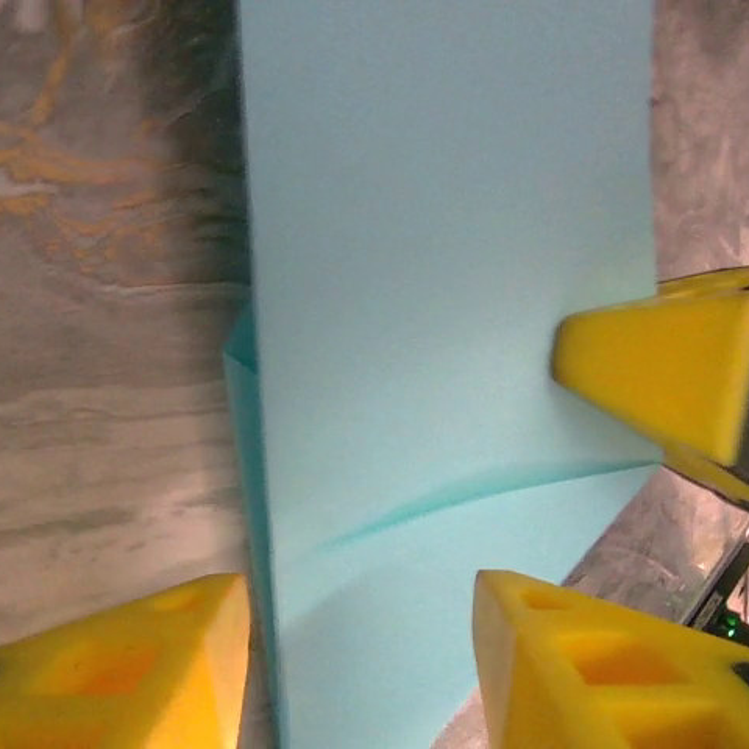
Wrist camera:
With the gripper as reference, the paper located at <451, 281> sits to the right.
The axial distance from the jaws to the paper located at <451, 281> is 5 cm.
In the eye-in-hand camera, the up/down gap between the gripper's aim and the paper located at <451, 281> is 4 cm up.
